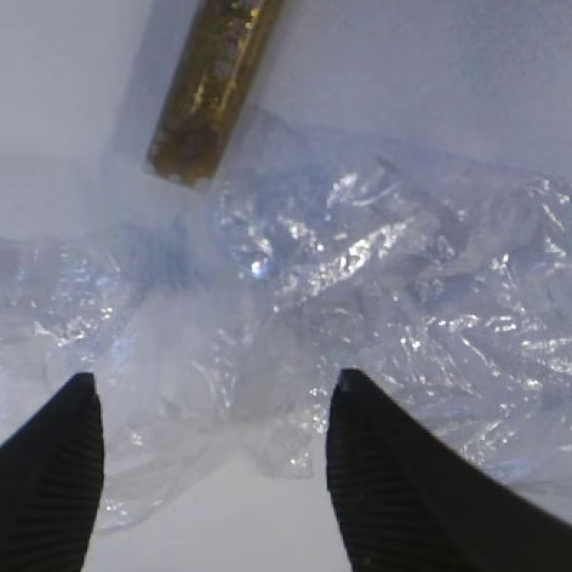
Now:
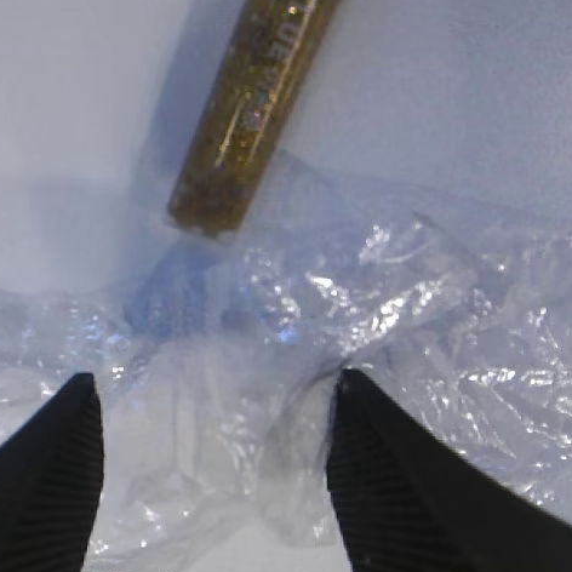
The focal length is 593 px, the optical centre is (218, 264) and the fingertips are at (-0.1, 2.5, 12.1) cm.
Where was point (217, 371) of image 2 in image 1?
[196, 306]
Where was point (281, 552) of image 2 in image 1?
[260, 480]
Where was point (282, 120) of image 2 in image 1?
[252, 70]
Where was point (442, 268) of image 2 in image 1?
[406, 212]
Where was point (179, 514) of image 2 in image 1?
[164, 438]
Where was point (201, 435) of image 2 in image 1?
[181, 364]
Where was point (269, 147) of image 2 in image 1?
[241, 95]
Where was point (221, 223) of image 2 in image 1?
[197, 171]
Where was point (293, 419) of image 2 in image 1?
[265, 350]
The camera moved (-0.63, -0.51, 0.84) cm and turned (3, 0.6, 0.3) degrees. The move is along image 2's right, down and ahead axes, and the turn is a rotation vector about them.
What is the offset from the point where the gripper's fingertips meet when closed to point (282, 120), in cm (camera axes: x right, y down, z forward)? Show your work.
Match in image 1: (252, 70)
Lens distortion: small
With the camera's turn undone = (252, 70) rotated by (-3, -0.6, -0.3) degrees = (244, 104)
Parallax in x = 244 - 282 = -38 px
Pixels from centre = 244 - 218 = 26 px
Depth = (focal length * move right - pixels from centre * move ahead) / parallax = (593 * (-0.63) - 26 * 0.84) / (-38) = (-373.59 - 21.84) / (-38) = -395.43 / (-38) = 10.4 cm
Right of the camera = (x - centre x) * depth / focal length = (282 - 218) * 10.4 / 593 = 1.1 cm
Down from the camera = (y - centre y) * depth / focal length = (120 - 264) * 10.4 / 593 = -2.5 cm
Offset = (right, down, depth) - fingertips = (1.1, -2.5, 10.4) - (-0.1, 2.5, 12.1) = (1.2, -5.0, -1.7) cm
Between the fingers? no
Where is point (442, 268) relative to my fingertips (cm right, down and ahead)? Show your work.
Match in image 1: (406, 212)
Lens distortion: small
With the camera's turn undone = (406, 212) rotated by (-3, -0.6, -0.3) degrees = (398, 242)
Parallax in x = 398 - 442 = -44 px
Pixels from centre = 398 - 218 = 180 px
Depth = (focal length * move right - pixels from centre * move ahead) / parallax = (593 * (-0.63) - 180 * 0.84) / (-44) = (-373.59 - 151.2) / (-44) = -524.79 / (-44) = 11.9 cm
Right of the camera = (x - centre x) * depth / focal length = (442 - 218) * 11.9 / 593 = 4.5 cm
Down from the camera = (y - centre y) * depth / focal length = (268 - 264) * 11.9 / 593 = 0.1 cm
Offset = (right, down, depth) - fingertips = (4.5, 0.1, 11.9) - (-0.1, 2.5, 12.1) = (4.6, -2.4, -0.2) cm
Between the fingers? no
